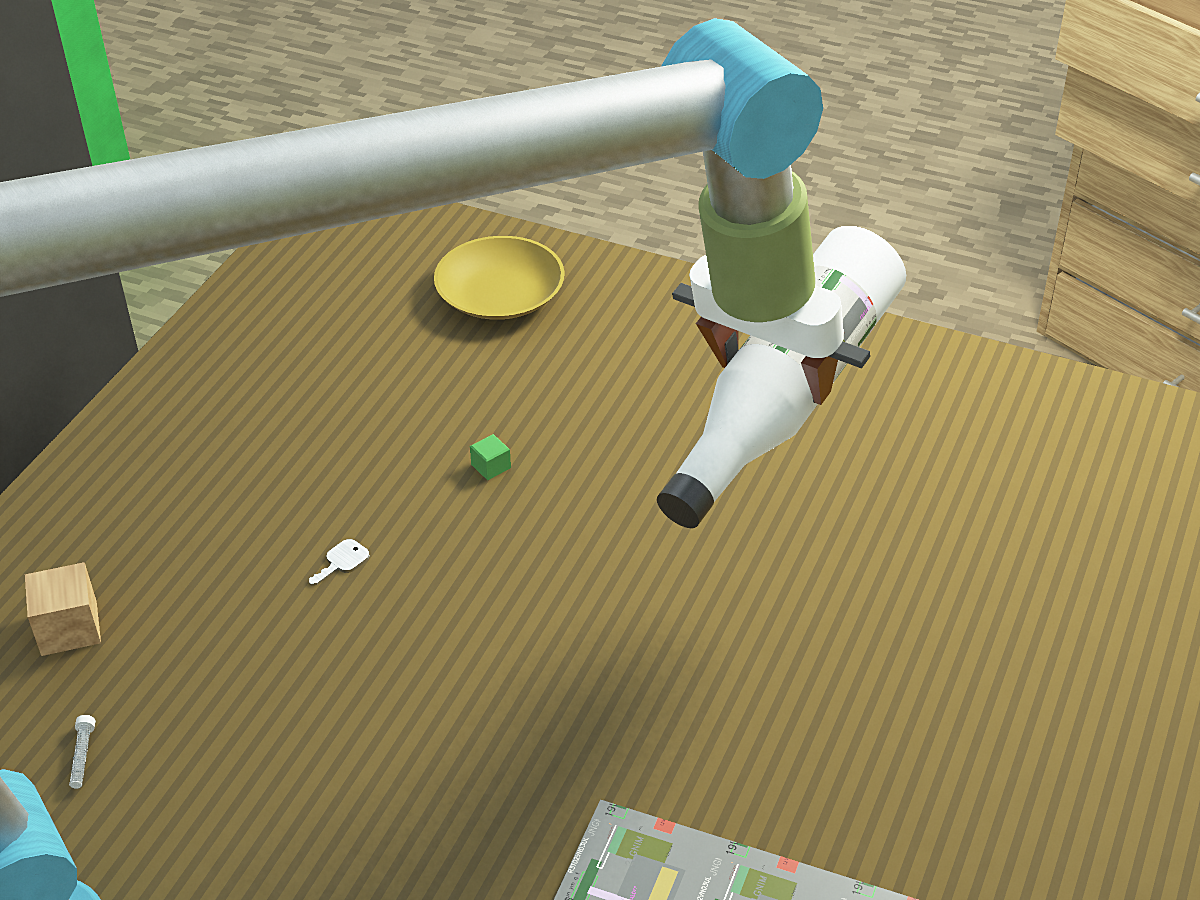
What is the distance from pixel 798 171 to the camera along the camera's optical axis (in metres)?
3.098

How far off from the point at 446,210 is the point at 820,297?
62.8cm

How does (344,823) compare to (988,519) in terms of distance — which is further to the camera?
(988,519)

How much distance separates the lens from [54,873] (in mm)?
961

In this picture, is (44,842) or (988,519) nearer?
(44,842)

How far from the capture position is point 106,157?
289.2 centimetres

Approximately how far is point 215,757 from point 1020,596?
56.3 cm

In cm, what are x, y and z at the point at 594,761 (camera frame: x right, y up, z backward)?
(-0.4, -20.2, -115.8)

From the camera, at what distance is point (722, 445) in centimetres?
107.6

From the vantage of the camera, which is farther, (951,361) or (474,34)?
(474,34)

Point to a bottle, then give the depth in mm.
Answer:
(776, 377), 1087 mm

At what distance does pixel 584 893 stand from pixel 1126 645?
421 mm

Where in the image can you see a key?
(342, 560)

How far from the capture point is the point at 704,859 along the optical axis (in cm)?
109.1

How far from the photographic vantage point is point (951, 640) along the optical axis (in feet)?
4.032

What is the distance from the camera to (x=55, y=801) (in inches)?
44.90

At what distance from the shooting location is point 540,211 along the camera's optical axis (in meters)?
3.021

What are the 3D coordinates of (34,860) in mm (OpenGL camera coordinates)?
(-299, -217, -946)

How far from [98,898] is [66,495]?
0.385 metres
